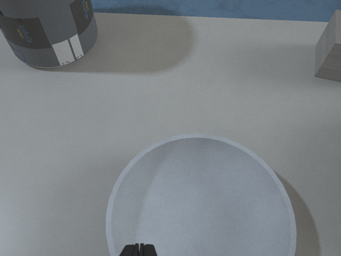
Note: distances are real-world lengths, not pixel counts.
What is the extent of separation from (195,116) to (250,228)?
8.9 centimetres

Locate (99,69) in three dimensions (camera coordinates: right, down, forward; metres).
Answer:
(-0.059, -0.048, 0.260)

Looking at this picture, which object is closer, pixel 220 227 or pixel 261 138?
pixel 220 227

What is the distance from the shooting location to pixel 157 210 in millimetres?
198

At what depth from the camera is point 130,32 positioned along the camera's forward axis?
0.283 metres

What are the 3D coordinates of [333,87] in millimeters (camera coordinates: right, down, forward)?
(131, -33, 254)

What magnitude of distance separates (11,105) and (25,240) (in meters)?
0.105

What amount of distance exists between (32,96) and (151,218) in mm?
135

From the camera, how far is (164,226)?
0.193 meters

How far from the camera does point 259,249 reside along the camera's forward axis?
0.182 metres

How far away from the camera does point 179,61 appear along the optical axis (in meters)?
0.266

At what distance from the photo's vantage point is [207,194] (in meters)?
0.204

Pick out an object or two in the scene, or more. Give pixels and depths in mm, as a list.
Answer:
- bowl (200, 201): 201 mm

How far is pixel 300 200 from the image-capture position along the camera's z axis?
20.7 centimetres

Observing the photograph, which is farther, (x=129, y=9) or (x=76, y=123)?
(x=129, y=9)

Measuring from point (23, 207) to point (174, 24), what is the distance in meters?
0.196

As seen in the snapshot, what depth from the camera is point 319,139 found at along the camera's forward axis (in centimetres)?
23.0
